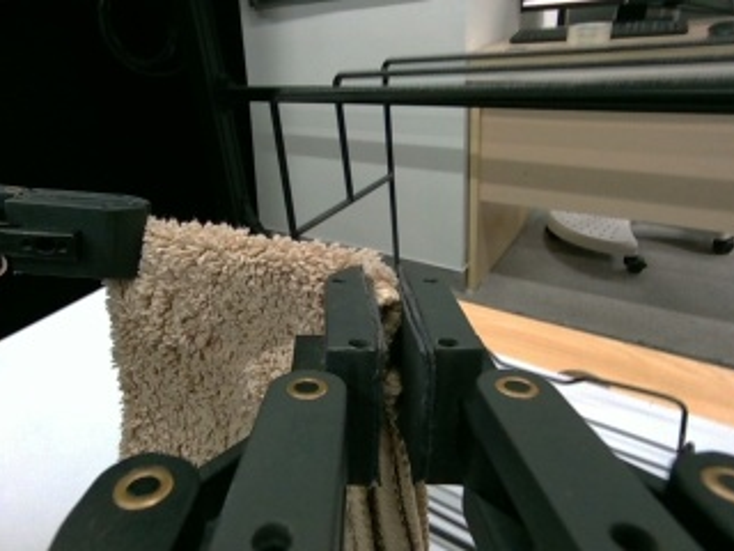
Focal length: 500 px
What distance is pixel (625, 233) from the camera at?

1.75 metres.

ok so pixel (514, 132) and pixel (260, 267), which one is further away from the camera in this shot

Pixel (514, 132).

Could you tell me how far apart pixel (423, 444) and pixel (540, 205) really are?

1.49 metres.

